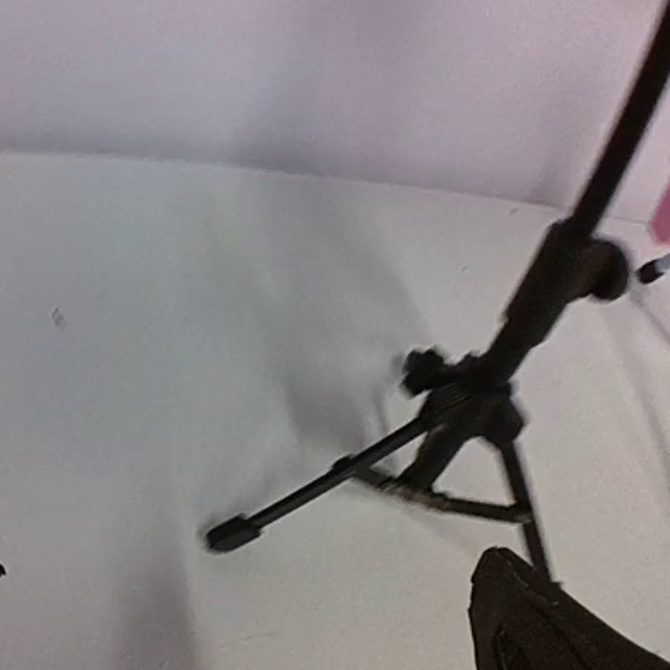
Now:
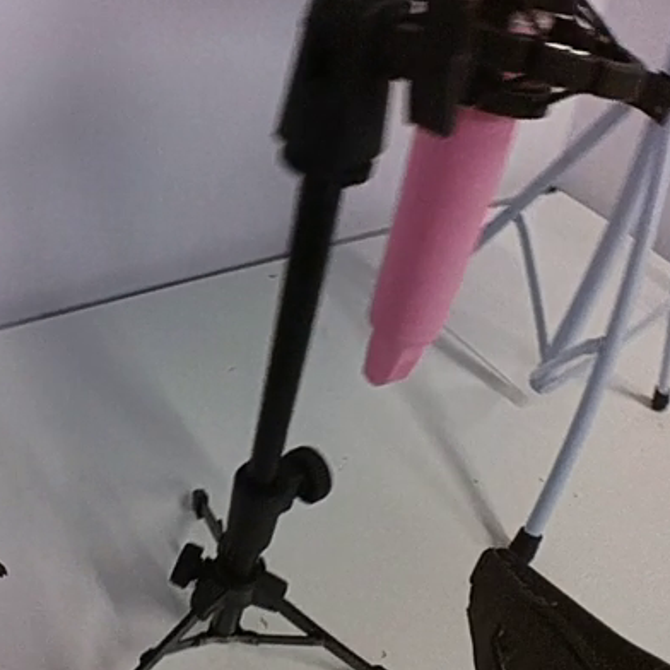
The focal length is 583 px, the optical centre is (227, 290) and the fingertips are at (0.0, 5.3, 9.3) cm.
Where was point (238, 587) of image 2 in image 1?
[489, 394]
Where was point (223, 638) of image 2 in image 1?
[412, 492]
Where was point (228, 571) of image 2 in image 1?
[476, 377]
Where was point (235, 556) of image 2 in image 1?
[492, 358]
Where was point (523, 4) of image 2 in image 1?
out of view
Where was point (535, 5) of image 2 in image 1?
out of view
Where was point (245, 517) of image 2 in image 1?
[533, 295]
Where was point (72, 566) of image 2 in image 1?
[264, 380]
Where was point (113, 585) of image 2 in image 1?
[301, 412]
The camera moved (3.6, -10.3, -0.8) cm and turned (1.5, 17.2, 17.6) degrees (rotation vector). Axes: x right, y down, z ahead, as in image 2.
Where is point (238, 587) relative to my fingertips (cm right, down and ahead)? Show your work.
Match in image 1: (489, 394)
Lens distortion: too large to triangulate
Estimated depth ≈ 22.7 cm
Right of the camera ≈ 0.4 cm
Down from the camera ≈ 12.7 cm
From the fingertips = (right, down, depth) − fingertips = (0.4, 12.7, 22.7) − (0.0, 5.3, 9.3) = (0.4, 7.4, 13.4) cm
Between the fingers? no
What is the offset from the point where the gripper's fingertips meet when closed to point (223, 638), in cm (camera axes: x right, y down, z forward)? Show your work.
Match in image 1: (412, 492)
Lens distortion: too large to triangulate
Estimated depth ≈ 28.2 cm
Right of the camera ≈ -0.3 cm
Down from the camera ≈ 19.1 cm
From the fingertips = (right, down, depth) − fingertips = (-0.3, 19.1, 28.2) − (0.0, 5.3, 9.3) = (-0.3, 13.8, 18.9) cm
Between the fingers? no
